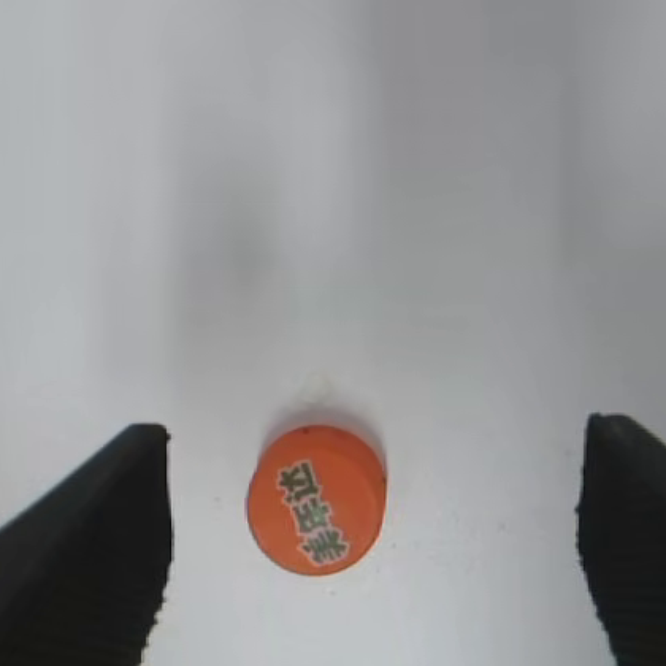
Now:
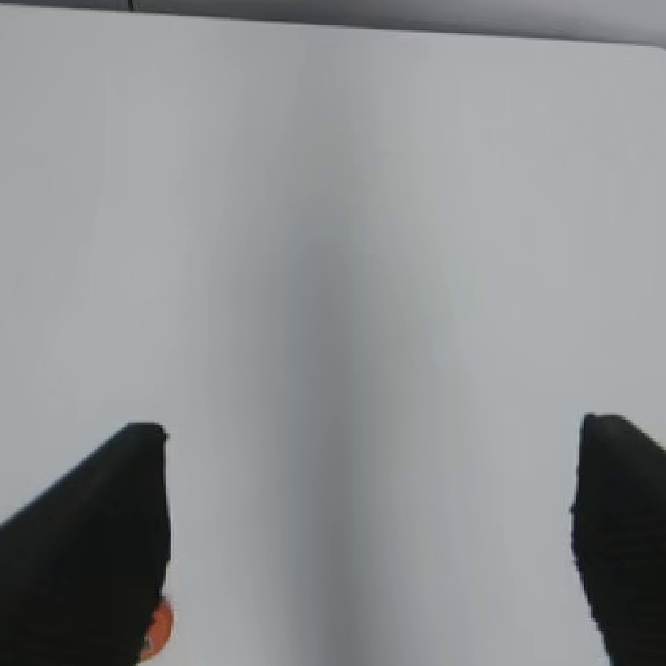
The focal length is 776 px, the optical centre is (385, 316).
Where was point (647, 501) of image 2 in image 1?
on the gripper
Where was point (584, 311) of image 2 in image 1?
out of view
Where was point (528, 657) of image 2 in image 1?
out of view
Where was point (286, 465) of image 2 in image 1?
[615, 49]
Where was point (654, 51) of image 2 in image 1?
out of view
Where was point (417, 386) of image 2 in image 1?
out of view
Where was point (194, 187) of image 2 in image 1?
out of view
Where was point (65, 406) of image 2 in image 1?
out of view
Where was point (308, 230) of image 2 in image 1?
out of view
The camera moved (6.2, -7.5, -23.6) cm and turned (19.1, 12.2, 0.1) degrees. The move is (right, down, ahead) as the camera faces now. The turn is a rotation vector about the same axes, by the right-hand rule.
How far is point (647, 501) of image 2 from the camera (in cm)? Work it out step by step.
In image 1: it moves with the camera, so can't triangulate
Estimated depth ≈ 9.4 cm
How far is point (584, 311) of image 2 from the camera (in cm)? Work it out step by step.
In image 1: out of view, so can't triangulate
Estimated depth ≈ 44.7 cm
